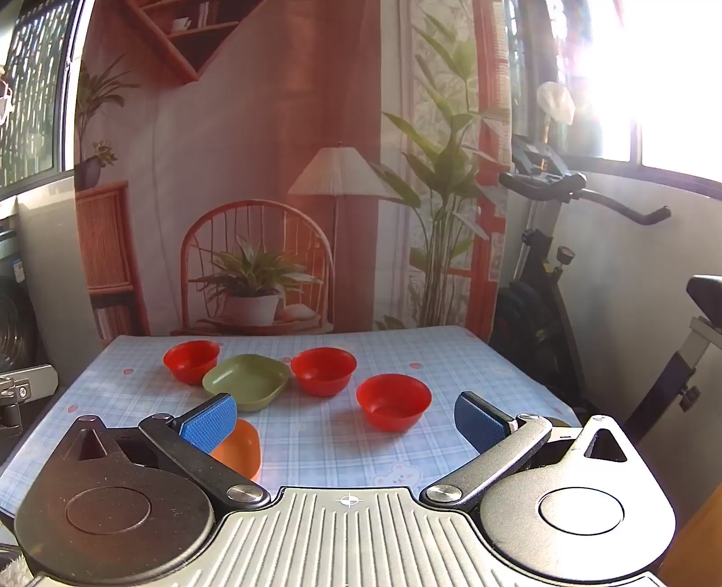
distance pixel (504, 347) and pixel (576, 89)
(Unit: m) -> 1.236 m.
How far away from the viewer does pixel (286, 466) sit? (Unit: m) -> 0.442 m.
Not the pixel distance, the real one: how far is pixel (85, 262) from pixel (156, 431)? (Unit: m) -> 1.010 m.
